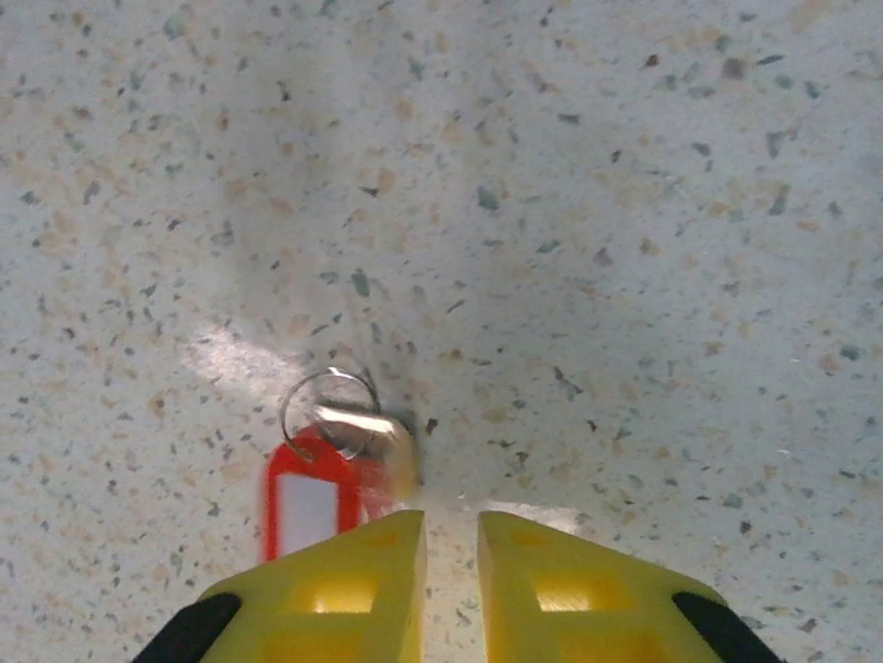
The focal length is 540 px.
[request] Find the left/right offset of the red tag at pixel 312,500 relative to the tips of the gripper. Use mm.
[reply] 28 mm to the left to line up with the red tag at pixel 312,500.
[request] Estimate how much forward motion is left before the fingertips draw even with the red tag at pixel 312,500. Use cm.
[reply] Estimated 1.5 cm.
